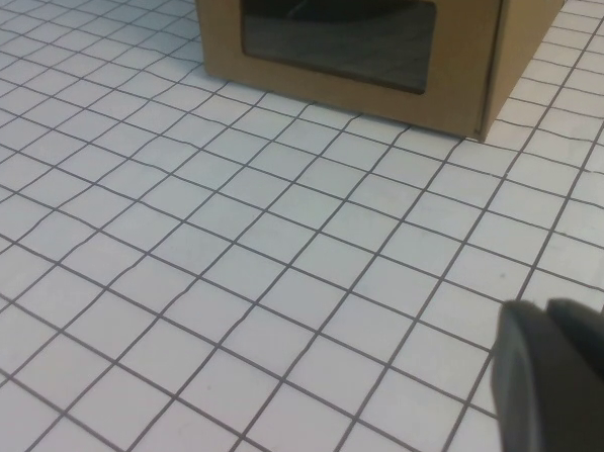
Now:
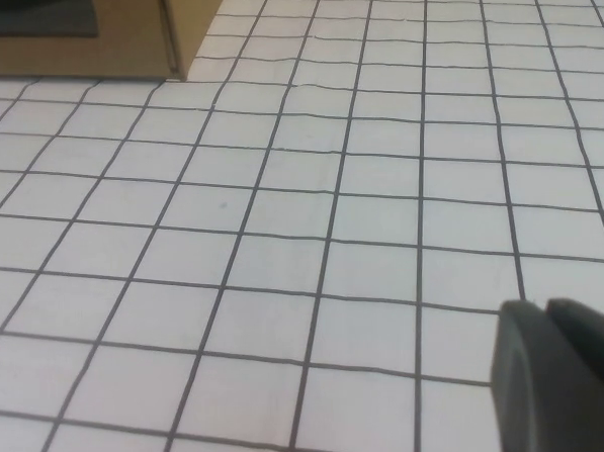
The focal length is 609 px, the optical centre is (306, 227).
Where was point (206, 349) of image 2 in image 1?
[473, 402]
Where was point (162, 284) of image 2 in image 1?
[442, 333]
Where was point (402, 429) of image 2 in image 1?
out of view
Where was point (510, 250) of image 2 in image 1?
out of view
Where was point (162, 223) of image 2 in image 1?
[447, 277]
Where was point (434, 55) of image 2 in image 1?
out of view
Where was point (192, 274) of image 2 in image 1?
[467, 332]
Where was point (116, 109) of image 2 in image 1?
[421, 158]
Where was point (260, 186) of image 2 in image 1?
[538, 266]
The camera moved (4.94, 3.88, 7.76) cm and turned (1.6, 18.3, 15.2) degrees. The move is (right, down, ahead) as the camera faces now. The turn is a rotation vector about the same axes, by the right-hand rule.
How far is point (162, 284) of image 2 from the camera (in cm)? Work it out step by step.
In image 1: (442, 333)
Lens distortion: small
Corrected for the turn = (442, 333) rotated by (-1.6, -18.3, -15.2) degrees = (272, 334)
Disparity in x = 272 - 162 = 110 px
Pixels from centre = 272 - 306 = -34 px
Depth = (focal length * move right - pixels from centre * move ahead) / disparity = (609 * 4.94 - (-34) * 7.76) / 110 = (3008.46 - (-263.84)) / 110 = 3272.3 / 110 = 29.7 cm
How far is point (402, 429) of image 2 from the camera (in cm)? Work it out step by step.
In image 1: out of view, so can't triangulate
Estimated depth: about 24.1 cm
